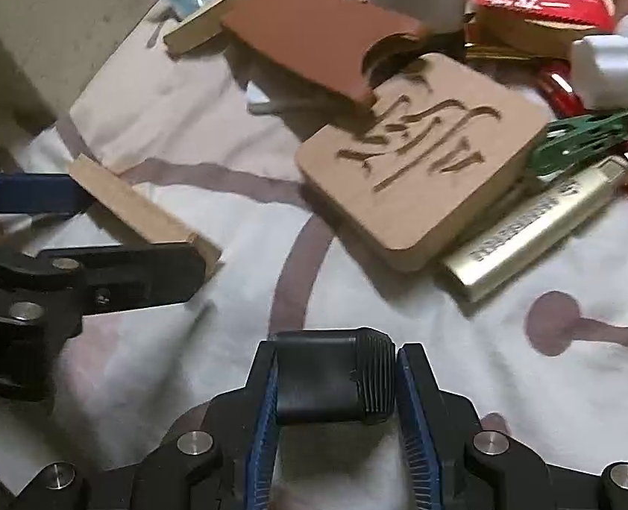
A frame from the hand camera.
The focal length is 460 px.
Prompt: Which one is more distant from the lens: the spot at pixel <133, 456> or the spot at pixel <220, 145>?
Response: the spot at pixel <220, 145>

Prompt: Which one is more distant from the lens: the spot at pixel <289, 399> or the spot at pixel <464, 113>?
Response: the spot at pixel <464, 113>

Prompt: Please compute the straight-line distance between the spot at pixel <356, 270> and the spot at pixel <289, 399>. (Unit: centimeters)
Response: roughly 6.1 cm

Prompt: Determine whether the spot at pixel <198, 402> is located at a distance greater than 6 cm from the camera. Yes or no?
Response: yes

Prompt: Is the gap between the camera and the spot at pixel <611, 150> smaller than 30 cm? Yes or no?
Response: yes

